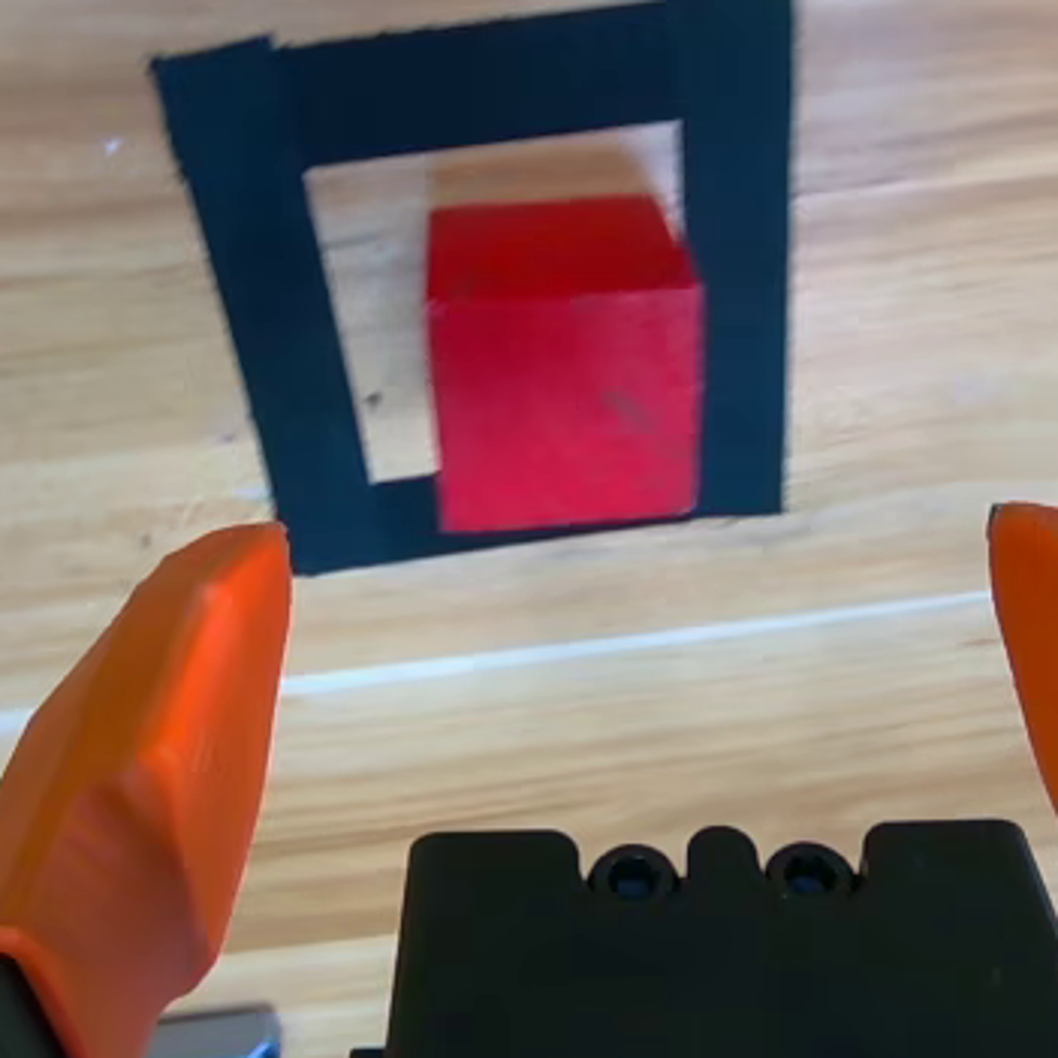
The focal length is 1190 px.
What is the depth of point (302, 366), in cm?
21.7
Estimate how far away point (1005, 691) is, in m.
0.278
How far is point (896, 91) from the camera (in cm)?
19.7
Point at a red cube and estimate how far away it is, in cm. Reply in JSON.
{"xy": [556, 357], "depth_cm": 17.3}
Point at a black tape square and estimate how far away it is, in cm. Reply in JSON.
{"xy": [248, 209], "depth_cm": 19.9}
